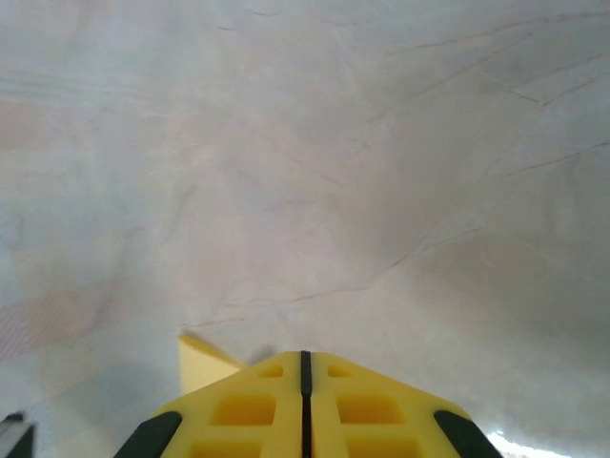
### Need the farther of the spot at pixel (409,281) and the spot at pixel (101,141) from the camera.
spot at pixel (101,141)

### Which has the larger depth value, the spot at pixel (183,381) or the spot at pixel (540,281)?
spot at pixel (183,381)

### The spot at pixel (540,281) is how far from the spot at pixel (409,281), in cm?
3.4

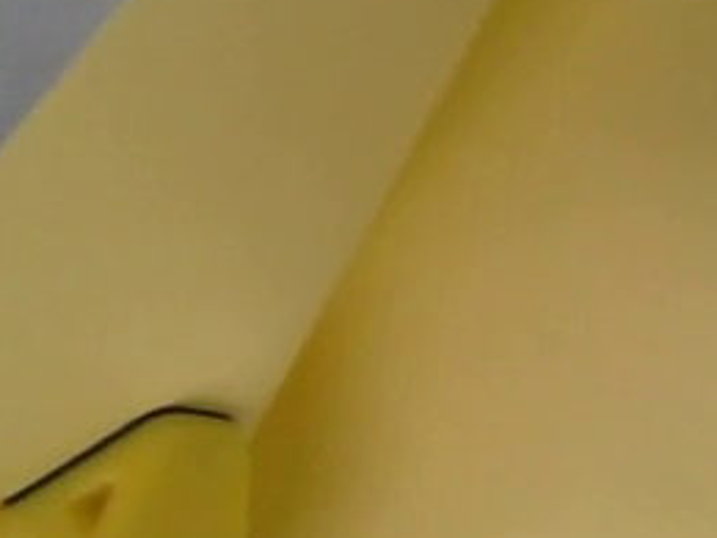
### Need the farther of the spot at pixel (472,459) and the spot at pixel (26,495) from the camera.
spot at pixel (472,459)

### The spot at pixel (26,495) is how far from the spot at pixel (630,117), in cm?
8.6

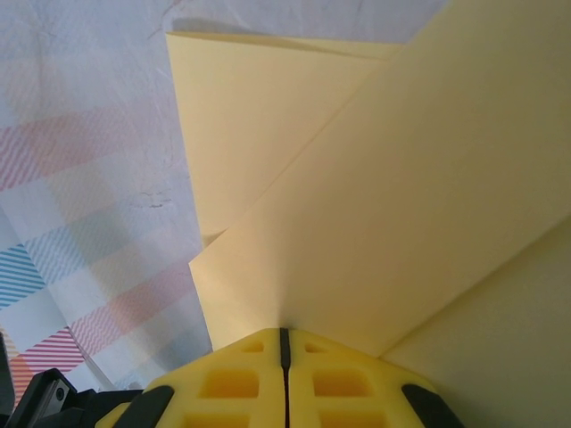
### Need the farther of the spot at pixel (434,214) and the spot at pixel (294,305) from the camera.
spot at pixel (294,305)

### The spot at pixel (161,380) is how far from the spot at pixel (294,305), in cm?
3.4

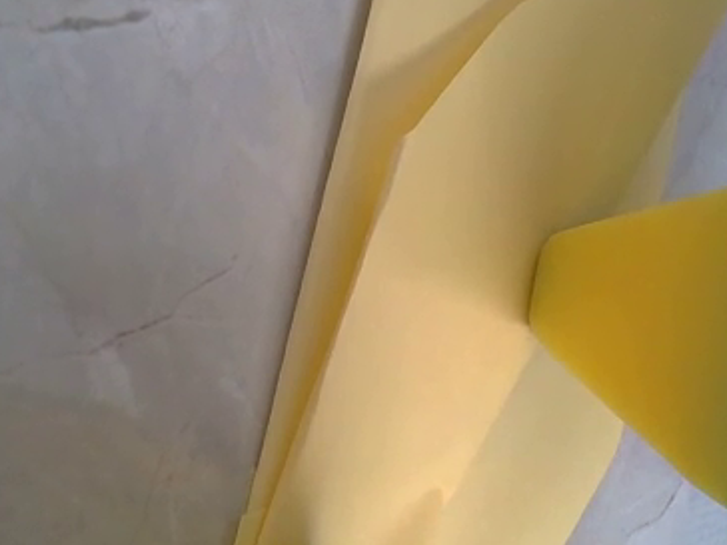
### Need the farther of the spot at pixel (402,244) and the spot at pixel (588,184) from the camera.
spot at pixel (588,184)

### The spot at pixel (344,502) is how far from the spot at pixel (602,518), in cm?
8.6

